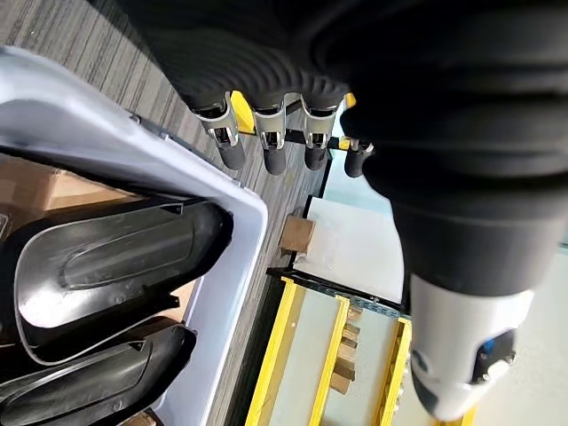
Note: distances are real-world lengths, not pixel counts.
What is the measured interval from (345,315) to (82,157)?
1.203m

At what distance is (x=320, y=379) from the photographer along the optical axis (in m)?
1.224

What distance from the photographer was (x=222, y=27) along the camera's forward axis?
6.4 cm

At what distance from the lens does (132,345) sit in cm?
35.3

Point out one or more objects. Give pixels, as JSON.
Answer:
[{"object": "small cardboard box", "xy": [296, 234]}, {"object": "pale mat", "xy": [355, 253]}]

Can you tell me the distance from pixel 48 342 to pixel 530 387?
1751 mm

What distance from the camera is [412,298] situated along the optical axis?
0.069m

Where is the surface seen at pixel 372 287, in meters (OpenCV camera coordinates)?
(0.446, 0.319, 1.513)

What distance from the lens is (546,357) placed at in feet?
4.171

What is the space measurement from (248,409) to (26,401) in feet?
3.625

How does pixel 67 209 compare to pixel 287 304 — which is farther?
pixel 287 304

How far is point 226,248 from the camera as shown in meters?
0.523

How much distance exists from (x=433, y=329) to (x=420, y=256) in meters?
0.018

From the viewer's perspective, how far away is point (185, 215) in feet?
1.400

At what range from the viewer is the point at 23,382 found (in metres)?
0.288

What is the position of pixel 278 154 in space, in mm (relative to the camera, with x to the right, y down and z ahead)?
(-7, -46, 172)

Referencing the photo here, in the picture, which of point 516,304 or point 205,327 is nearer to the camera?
point 516,304

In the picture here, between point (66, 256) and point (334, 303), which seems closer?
point (66, 256)
